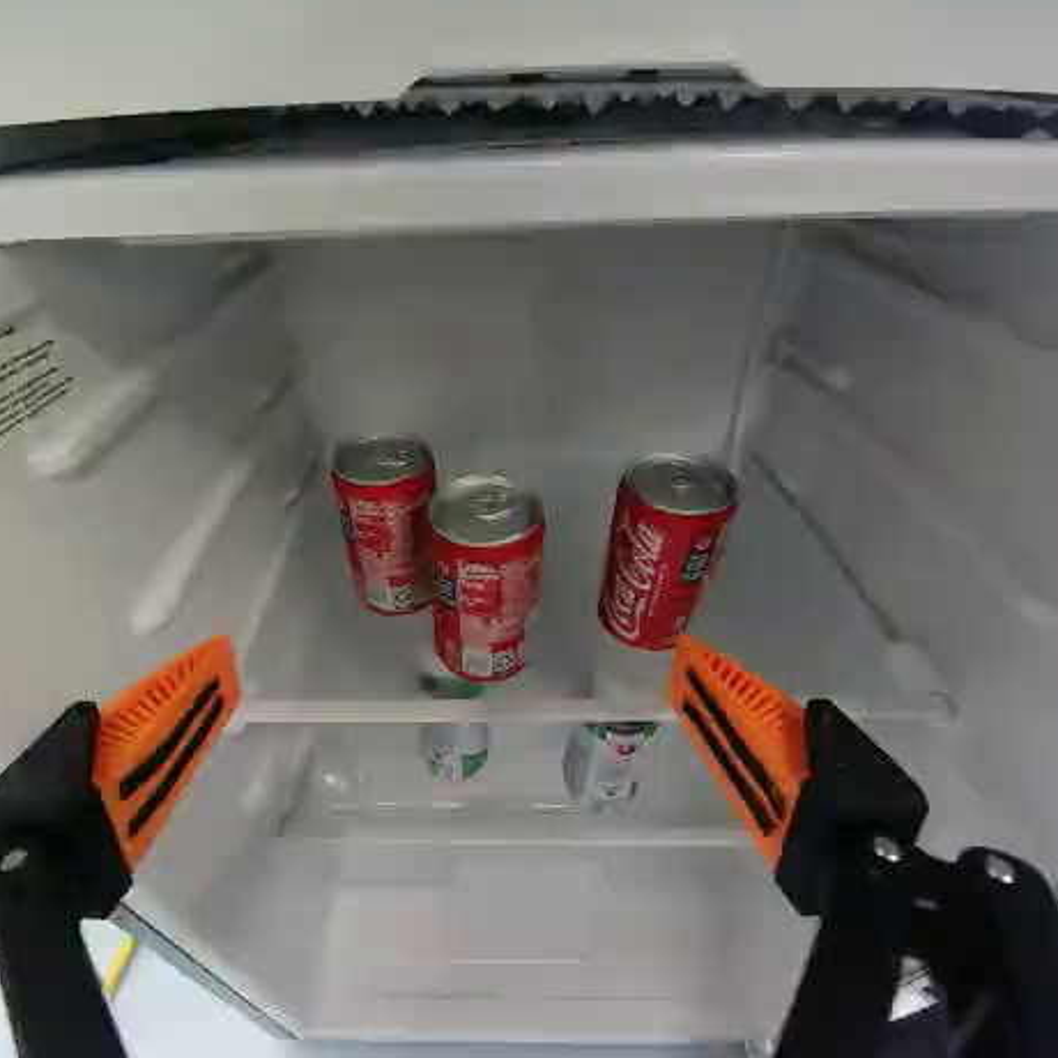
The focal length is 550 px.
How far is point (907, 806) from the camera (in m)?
0.105
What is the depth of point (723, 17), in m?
0.119
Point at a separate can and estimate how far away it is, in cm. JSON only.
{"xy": [663, 557], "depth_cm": 27.2}
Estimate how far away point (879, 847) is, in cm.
10.2
